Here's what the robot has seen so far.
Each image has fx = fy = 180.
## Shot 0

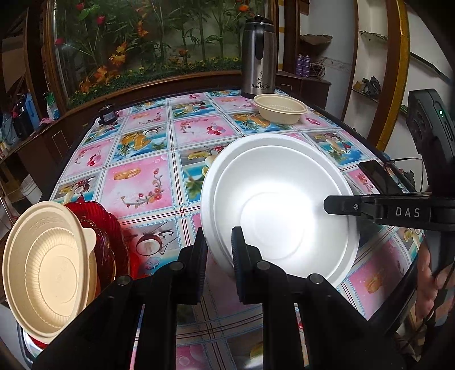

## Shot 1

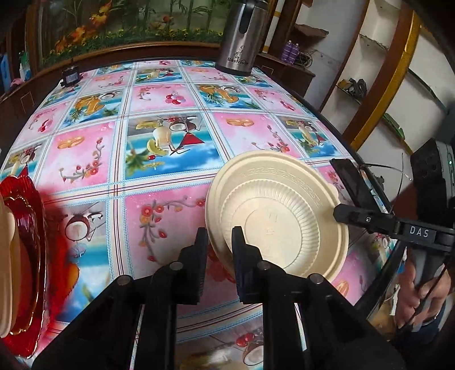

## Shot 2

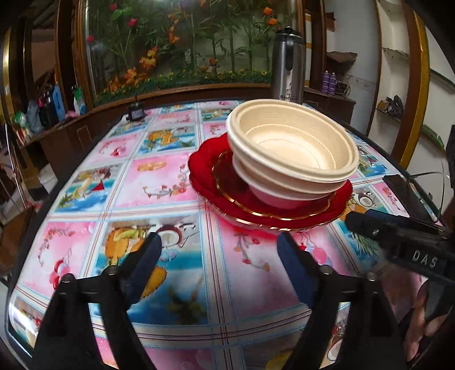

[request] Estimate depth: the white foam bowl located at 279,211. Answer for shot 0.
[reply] 176 mm
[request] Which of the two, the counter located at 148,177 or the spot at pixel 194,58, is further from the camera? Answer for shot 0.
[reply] the spot at pixel 194,58
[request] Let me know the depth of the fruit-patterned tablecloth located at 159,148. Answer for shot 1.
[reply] 223 mm
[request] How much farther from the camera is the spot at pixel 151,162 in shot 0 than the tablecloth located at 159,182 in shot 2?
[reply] 47 mm
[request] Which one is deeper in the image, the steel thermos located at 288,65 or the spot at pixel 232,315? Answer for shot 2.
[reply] the steel thermos located at 288,65
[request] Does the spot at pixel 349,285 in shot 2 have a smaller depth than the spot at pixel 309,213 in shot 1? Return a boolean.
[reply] true
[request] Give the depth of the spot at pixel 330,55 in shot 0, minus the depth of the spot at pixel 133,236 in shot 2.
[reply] 895 mm
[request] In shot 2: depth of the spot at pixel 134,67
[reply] 993 mm
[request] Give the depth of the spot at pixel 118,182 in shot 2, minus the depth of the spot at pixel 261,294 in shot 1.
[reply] 198 mm
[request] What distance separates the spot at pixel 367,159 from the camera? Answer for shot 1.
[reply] 971 mm
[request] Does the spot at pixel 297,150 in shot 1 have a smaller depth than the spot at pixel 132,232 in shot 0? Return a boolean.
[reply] false
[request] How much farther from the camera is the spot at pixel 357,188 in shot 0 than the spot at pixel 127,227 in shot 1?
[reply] 90 mm
